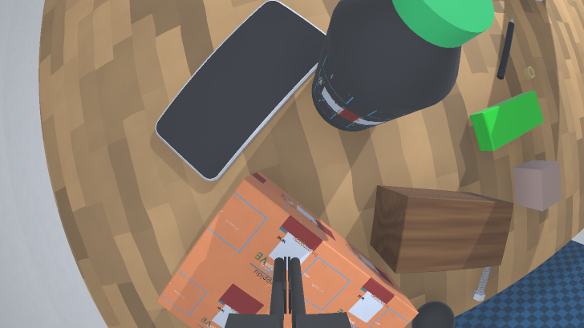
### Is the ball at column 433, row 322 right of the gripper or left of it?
Right

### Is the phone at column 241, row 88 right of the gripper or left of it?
Left

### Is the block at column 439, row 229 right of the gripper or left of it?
Right

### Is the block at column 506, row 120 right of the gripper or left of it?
Right

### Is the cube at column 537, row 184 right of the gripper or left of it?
Right

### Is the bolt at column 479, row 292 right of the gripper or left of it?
Right

